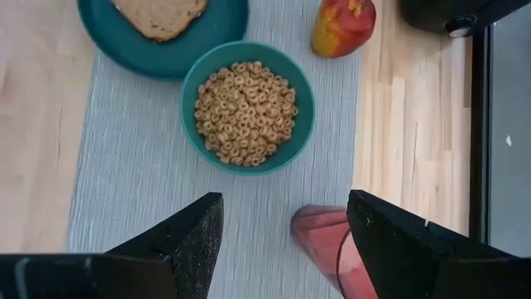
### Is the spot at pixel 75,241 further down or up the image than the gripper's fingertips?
down

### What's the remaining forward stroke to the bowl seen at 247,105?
20.9 centimeters

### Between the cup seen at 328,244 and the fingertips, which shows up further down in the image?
the cup seen at 328,244

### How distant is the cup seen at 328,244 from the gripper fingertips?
14.5 centimeters

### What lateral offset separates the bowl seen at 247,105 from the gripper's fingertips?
left by 2.8 centimeters

